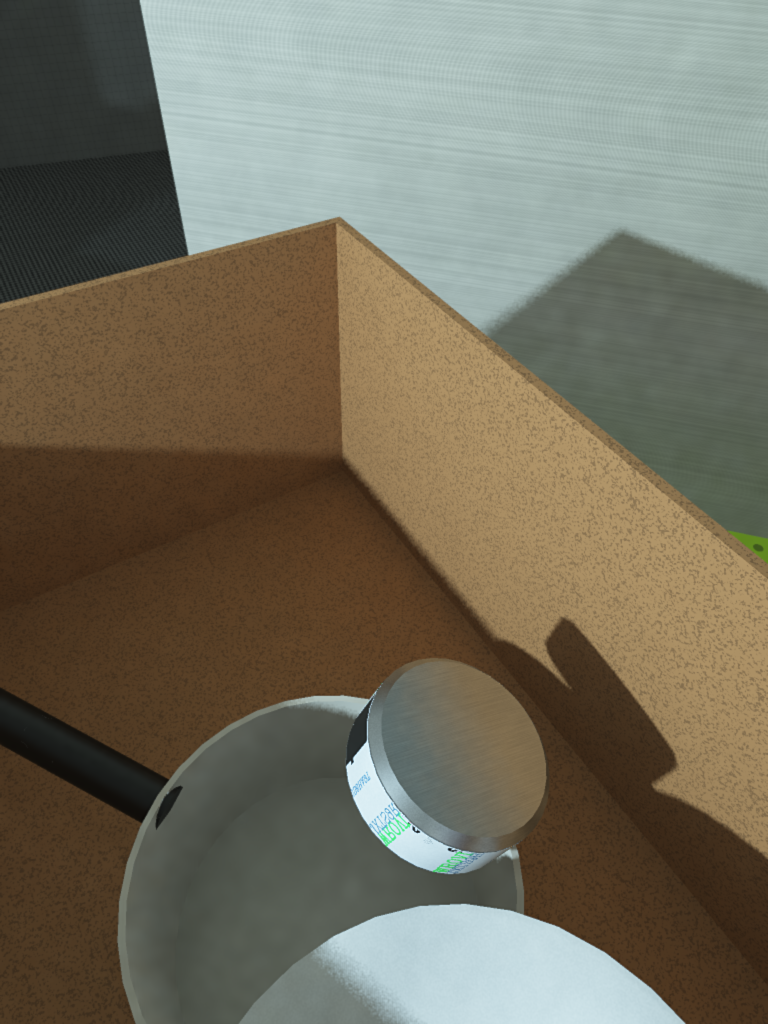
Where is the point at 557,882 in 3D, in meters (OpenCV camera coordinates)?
(0.096, 0.204, 0.391)

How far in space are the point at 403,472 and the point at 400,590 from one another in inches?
3.47

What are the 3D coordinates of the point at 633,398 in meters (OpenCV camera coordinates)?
(0.307, -0.140, 0.873)

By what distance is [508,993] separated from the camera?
25.7 cm

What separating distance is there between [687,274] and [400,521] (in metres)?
0.45

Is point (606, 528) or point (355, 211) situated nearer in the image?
point (606, 528)

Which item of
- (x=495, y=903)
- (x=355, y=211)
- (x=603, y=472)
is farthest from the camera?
(x=355, y=211)

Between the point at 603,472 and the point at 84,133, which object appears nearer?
the point at 603,472

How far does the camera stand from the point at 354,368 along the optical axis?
19.85 inches

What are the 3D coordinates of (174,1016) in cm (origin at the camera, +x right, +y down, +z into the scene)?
(-9.6, 23.0, 32.4)

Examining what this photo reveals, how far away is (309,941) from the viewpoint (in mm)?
366

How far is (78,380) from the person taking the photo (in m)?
0.42

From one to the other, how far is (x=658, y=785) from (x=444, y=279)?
61.6 centimetres

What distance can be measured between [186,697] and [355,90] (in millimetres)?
599

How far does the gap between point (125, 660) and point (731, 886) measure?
379 millimetres

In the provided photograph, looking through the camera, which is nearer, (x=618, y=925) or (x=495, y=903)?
(x=495, y=903)

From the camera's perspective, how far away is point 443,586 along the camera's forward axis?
0.52m

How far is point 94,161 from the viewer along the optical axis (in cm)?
330.9

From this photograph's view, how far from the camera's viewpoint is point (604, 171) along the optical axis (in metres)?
0.70

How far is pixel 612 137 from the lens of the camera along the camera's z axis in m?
0.67

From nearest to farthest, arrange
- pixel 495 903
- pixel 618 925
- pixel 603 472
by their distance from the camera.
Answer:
pixel 603 472, pixel 495 903, pixel 618 925

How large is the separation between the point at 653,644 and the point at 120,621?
0.35 m

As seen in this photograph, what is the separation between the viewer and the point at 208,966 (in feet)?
1.17
